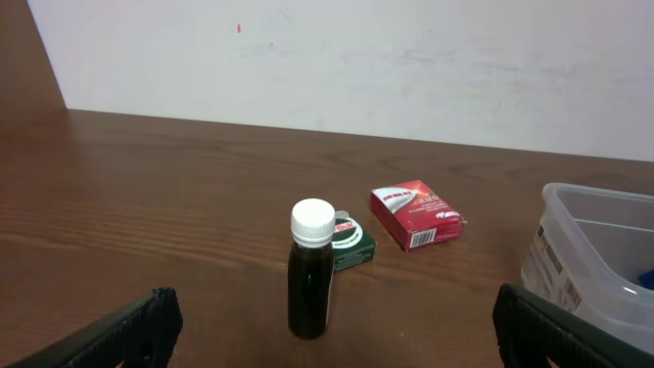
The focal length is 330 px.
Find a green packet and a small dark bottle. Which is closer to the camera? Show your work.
Green packet: at (353, 241), depth ~ 32.4 cm
Small dark bottle: at (312, 216), depth ~ 21.4 cm
Compare the depths: 21.4 < 32.4
Answer: small dark bottle
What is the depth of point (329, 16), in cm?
51.1
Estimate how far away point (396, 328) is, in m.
0.276
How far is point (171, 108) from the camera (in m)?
0.616
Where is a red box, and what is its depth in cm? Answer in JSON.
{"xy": [423, 223], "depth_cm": 34.9}
